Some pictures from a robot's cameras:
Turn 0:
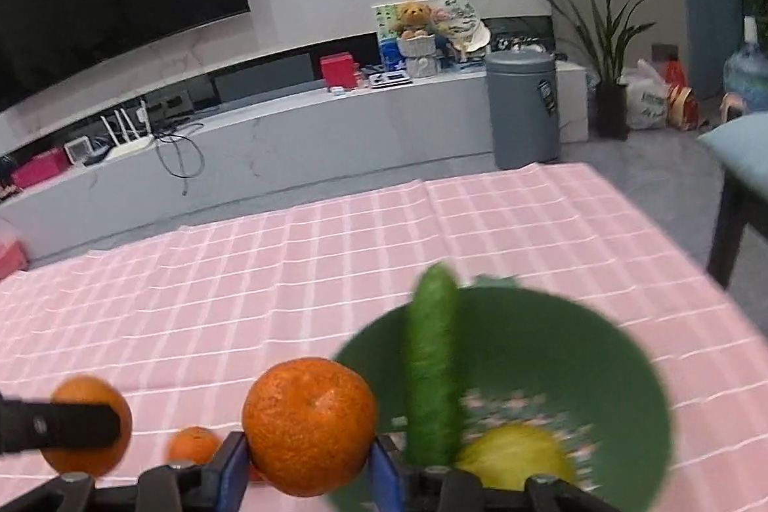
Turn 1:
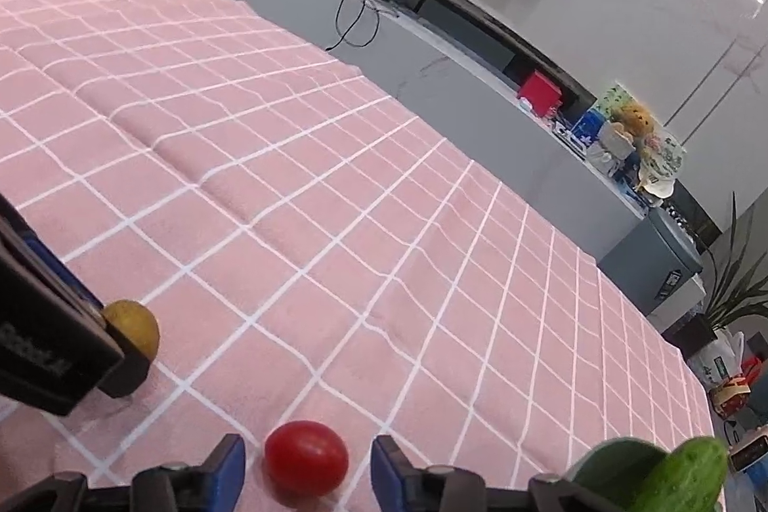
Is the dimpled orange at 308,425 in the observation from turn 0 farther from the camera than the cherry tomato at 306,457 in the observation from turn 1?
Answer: Nope.
